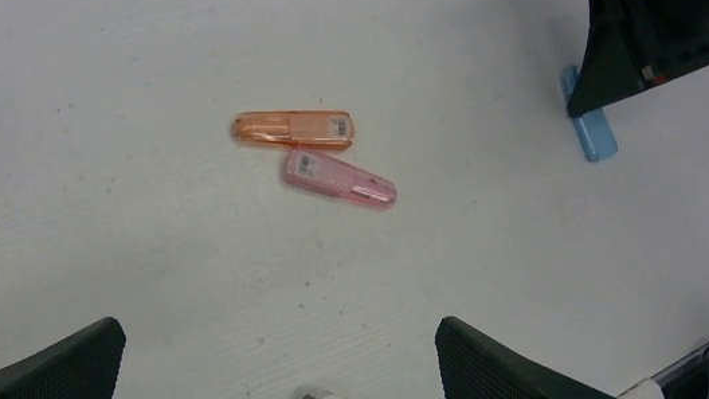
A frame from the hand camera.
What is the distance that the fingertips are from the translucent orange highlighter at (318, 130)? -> 9.7 in
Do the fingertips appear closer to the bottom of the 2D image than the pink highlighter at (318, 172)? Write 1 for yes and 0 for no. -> 1
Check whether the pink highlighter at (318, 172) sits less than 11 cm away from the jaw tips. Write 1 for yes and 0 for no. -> 0
